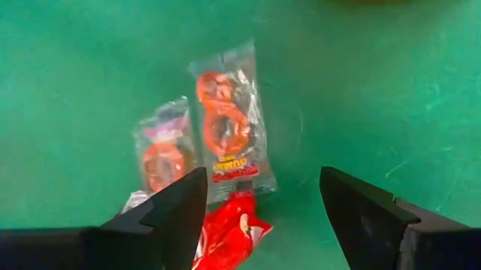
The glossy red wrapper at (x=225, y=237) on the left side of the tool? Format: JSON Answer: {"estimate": true}
